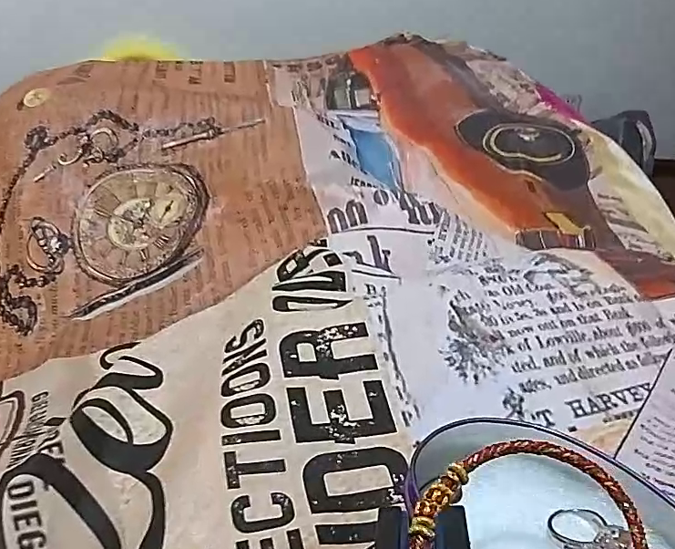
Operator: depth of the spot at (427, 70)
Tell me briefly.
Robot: 68.9 cm, roughly.
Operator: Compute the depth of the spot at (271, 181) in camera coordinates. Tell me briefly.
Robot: 46.4 cm or so.
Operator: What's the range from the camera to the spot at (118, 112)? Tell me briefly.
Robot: Roughly 53.0 cm from the viewpoint.
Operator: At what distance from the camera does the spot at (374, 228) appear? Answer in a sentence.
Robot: That's 39.5 cm.
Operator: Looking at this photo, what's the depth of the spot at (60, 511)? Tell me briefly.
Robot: Depth: 19.9 cm.
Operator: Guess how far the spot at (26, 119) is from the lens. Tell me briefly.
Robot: Around 49.5 cm.
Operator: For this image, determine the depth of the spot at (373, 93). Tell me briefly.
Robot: 68.6 cm, roughly.
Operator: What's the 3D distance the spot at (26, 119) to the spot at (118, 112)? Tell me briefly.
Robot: Roughly 9.9 cm.
